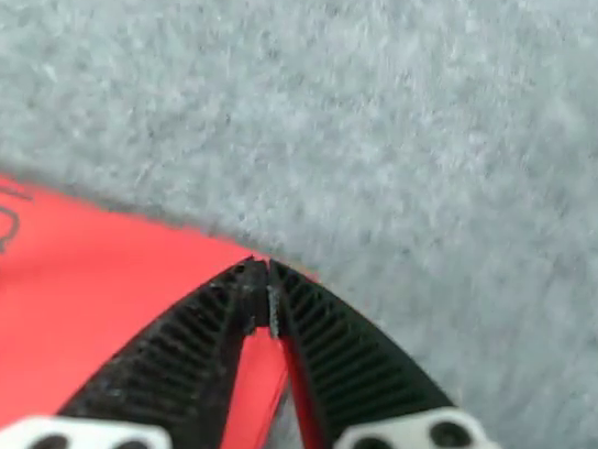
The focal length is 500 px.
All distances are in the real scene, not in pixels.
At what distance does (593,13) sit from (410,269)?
11.1 cm

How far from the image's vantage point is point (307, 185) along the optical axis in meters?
0.164

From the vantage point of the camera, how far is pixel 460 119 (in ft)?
0.559

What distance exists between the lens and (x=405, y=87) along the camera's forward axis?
16.5cm

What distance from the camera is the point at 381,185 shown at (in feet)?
0.554

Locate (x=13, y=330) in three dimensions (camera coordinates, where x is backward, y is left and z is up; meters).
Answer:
(-0.142, 0.080, -0.030)

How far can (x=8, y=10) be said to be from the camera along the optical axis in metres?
0.142

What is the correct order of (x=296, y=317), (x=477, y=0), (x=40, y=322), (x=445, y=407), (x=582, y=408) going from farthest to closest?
(x=582, y=408) → (x=477, y=0) → (x=40, y=322) → (x=296, y=317) → (x=445, y=407)

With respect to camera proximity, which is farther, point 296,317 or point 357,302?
point 357,302

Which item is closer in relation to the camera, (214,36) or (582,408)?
(214,36)

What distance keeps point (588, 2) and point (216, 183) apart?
0.474ft

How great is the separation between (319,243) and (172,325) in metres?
0.073

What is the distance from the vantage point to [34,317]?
14.2 cm

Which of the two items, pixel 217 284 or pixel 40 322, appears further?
pixel 40 322

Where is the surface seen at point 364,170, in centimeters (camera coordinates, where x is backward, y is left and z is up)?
(-16.7, -2.2, 1.8)

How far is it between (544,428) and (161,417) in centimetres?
16.7

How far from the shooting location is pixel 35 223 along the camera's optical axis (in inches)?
5.57

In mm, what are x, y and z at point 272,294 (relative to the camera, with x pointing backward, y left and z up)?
(-123, 7, -17)

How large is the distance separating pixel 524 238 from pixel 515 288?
19 millimetres

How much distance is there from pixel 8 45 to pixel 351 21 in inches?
4.07

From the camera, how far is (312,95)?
0.526 ft

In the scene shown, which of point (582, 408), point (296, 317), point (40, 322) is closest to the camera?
point (296, 317)

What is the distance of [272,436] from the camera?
17.5 cm
